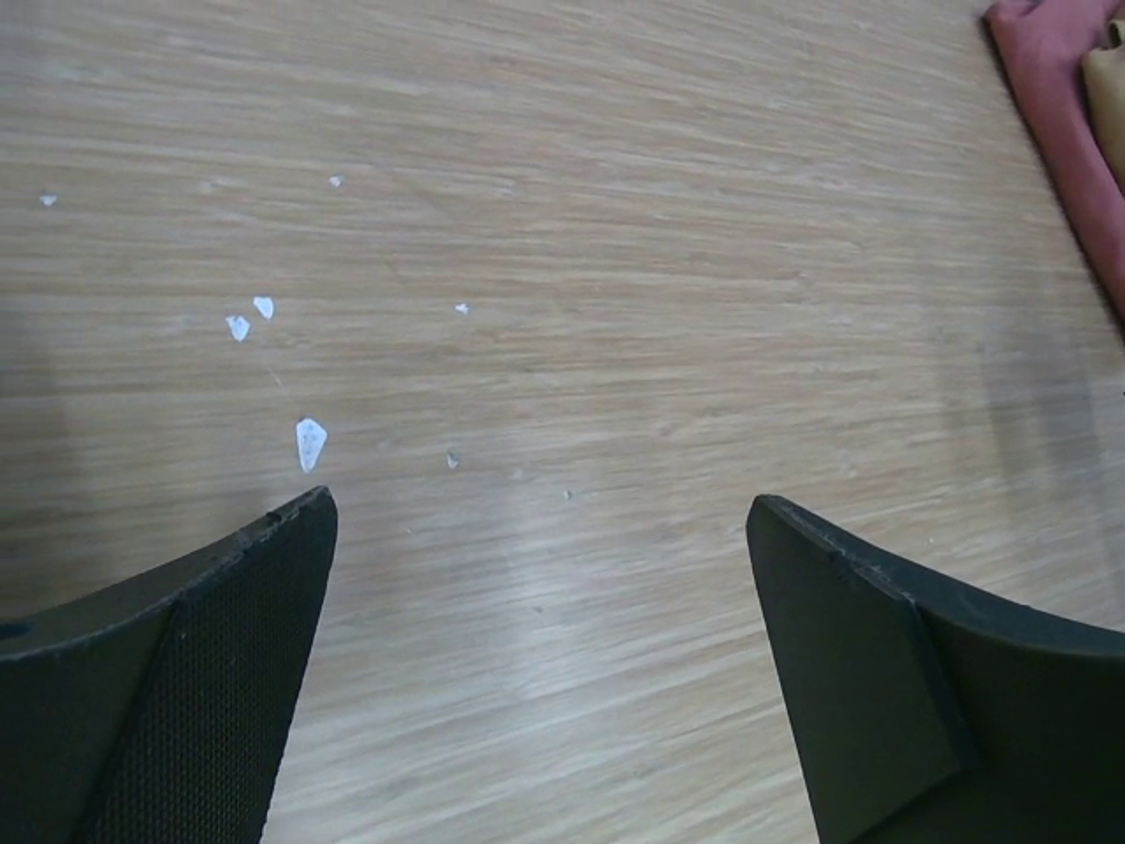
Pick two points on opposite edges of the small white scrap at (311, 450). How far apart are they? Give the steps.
Physical size ≈ 1.7 cm
Endpoints: (311, 419), (311, 472)
Size in the image = 472 - 419 = 53 px
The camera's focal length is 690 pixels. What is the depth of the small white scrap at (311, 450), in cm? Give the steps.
Distance = focal length · physical size / size in the image = 690 · 1.7 / 53 = 22.1 cm
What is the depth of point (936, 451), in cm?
35.8
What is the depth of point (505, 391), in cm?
24.9
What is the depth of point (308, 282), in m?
0.223
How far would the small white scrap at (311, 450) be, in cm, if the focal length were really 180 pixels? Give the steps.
Distance = focal length · physical size / size in the image = 180 · 1.7 / 53 = 5.8 cm
